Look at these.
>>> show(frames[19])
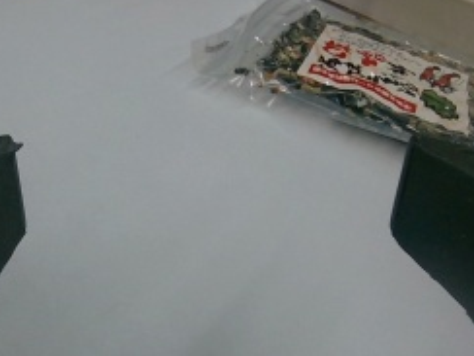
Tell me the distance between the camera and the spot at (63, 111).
About 25.0 cm
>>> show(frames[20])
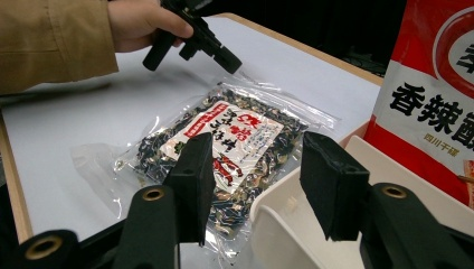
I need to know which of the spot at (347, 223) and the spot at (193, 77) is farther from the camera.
The spot at (193, 77)
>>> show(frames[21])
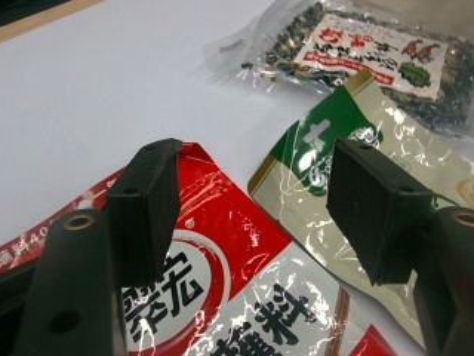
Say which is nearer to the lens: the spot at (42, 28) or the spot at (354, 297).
The spot at (354, 297)
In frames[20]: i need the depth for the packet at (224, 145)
About 27.5 cm
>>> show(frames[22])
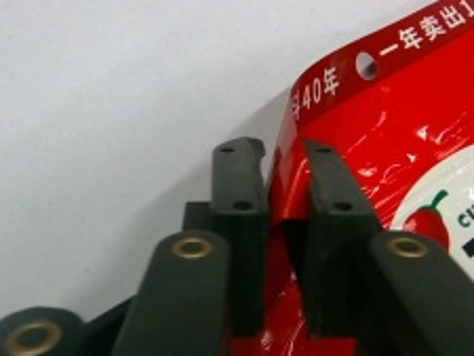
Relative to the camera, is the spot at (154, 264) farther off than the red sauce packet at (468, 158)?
No
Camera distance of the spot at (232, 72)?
About 13.3 cm
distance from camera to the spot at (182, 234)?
About 7.8 cm
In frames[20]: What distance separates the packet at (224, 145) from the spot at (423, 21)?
About 20.8 cm
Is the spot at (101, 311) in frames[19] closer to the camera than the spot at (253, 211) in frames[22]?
No
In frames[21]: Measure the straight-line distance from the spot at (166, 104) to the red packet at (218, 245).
About 14.0 cm
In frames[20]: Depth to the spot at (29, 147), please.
About 28.4 cm
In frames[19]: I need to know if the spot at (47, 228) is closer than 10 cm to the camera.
No
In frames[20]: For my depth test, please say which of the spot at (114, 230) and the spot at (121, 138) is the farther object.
The spot at (121, 138)
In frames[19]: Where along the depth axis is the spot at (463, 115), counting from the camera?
About 31.6 cm
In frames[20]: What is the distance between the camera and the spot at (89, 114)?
About 33.1 cm
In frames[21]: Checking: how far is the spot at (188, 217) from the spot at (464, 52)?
About 29.5 cm
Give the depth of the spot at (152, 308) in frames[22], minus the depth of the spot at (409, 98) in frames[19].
-25.5 cm
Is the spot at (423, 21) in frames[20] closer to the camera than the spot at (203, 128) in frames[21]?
Yes
